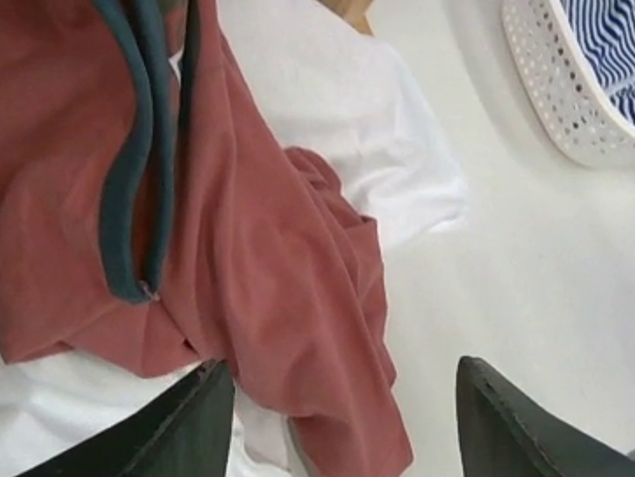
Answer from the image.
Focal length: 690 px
**Question:** How far off is pixel (197, 234) from whoever took this picture? Round it. Use a full sentence.
**Answer:** By my estimate, pixel (197, 234) is 31 cm from the camera.

**Question:** How far off is pixel (230, 276) from whoever took this picture? Round it. Use a full sentence.
**Answer:** Relative to the camera, pixel (230, 276) sits at a depth of 32 cm.

**Question:** In the actual world, pixel (46, 286) is how far from pixel (570, 127)? Round it. Use a full sentence.
**Answer:** The segment joining pixel (46, 286) and pixel (570, 127) has a length of 46 cm.

**Question:** Camera-to-pixel (46, 286) range? Round it. Use a full sentence.
**Answer:** The range from the camera to pixel (46, 286) is 28 cm.

